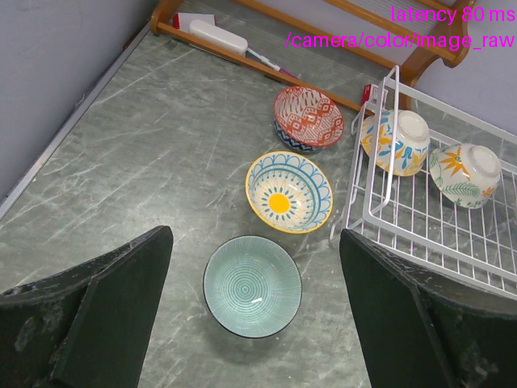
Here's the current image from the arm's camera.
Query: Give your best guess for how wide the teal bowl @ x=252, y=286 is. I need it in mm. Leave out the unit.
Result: 112
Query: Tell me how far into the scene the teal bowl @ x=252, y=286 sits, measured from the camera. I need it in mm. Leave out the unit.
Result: 392
